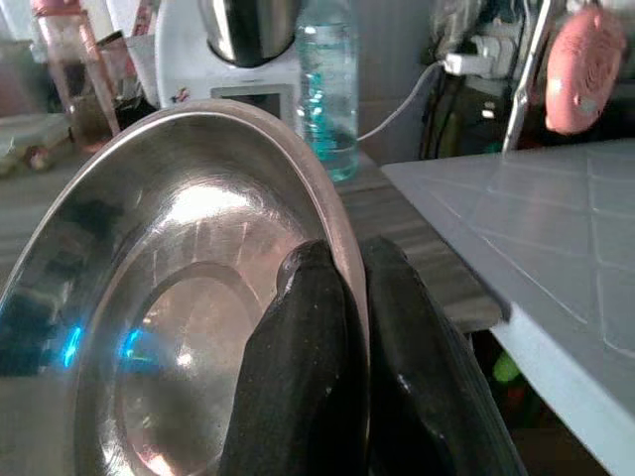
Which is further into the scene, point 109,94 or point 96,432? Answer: point 109,94
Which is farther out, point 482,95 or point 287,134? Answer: point 482,95
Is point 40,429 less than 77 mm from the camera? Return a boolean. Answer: False
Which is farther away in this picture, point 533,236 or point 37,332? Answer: point 533,236
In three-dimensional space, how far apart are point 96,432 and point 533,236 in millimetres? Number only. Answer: 350
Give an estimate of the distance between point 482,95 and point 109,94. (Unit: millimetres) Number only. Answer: 614
